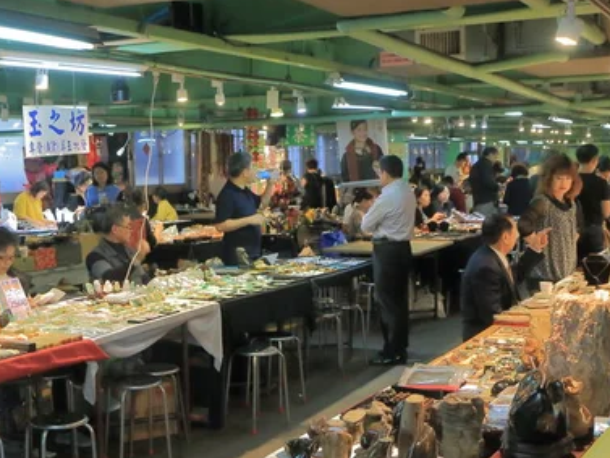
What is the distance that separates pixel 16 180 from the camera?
70.4 ft

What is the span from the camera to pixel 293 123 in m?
20.8

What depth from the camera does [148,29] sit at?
6.99 metres

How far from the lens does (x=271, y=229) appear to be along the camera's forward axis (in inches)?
519

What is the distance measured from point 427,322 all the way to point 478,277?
4904mm

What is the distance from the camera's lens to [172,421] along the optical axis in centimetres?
612

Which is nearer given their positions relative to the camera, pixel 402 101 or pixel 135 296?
pixel 135 296

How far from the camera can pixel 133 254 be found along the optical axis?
690cm

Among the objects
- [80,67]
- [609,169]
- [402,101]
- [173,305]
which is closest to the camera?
[173,305]

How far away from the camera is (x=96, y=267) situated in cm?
678

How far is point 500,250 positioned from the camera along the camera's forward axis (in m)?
5.76

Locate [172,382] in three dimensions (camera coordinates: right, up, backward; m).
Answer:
(-0.94, -1.09, -6.12)

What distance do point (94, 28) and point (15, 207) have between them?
7846 mm

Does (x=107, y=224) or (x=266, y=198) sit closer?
(x=107, y=224)

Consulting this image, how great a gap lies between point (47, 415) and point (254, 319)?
2.17m

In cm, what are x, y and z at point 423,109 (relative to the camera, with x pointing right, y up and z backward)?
(249, 253, -1866)

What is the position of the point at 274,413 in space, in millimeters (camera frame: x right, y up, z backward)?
(-239, -1424, -6739)

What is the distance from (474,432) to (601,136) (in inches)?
1427

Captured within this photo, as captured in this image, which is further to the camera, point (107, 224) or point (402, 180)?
point (402, 180)

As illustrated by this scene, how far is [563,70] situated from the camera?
10.7 m

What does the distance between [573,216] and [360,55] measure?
216 inches

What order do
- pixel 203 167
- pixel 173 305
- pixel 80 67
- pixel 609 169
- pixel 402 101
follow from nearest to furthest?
1. pixel 173 305
2. pixel 80 67
3. pixel 609 169
4. pixel 402 101
5. pixel 203 167

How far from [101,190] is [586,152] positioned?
7367mm
